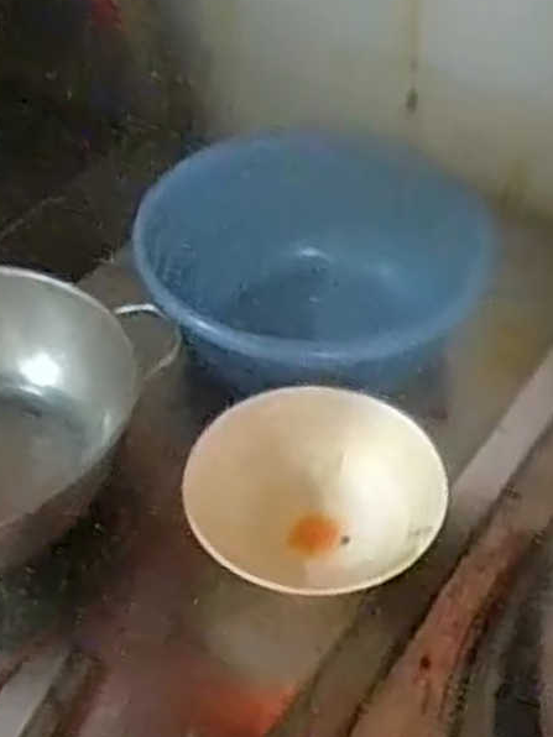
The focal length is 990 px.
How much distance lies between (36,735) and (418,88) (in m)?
0.92

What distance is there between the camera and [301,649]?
2.554 feet

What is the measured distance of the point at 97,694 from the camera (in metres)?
0.75

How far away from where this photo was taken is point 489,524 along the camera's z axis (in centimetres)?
91.0

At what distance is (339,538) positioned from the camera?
33.37 inches

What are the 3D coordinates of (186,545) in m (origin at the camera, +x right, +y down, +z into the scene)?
(-0.074, 0.148, 0.806)

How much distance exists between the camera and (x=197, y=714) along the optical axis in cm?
74.1

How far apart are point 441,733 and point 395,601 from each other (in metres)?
0.11

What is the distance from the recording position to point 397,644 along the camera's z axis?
2.672ft

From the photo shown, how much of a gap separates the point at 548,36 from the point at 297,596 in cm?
81.8

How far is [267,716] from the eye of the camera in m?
0.75

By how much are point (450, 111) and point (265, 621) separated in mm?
770

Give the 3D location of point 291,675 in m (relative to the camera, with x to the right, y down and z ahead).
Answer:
(0.012, 0.248, 0.770)

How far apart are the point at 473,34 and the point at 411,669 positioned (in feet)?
2.59

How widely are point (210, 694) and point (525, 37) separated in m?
0.90

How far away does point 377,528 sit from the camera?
838 mm

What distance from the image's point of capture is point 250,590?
2.558ft

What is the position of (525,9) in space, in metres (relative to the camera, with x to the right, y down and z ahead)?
(0.300, -0.425, 1.241)
